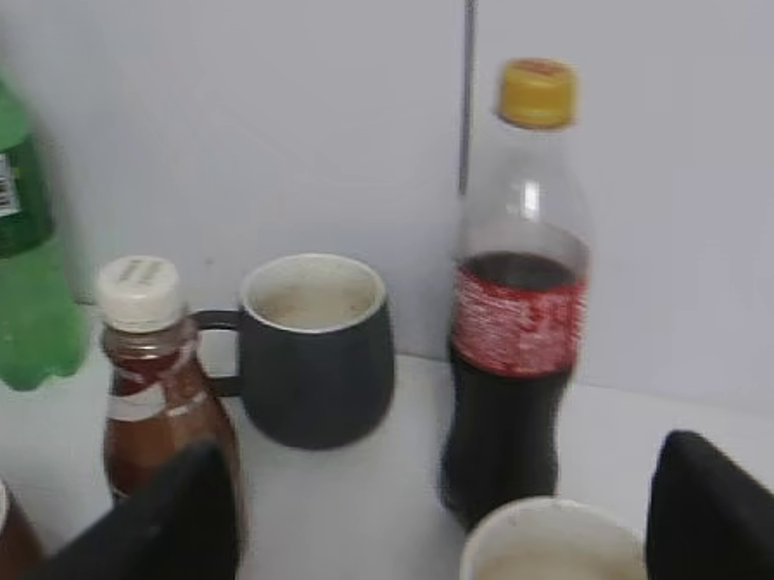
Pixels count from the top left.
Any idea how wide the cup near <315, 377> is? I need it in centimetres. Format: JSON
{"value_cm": 8.2}

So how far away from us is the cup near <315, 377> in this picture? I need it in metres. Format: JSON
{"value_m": 0.430}

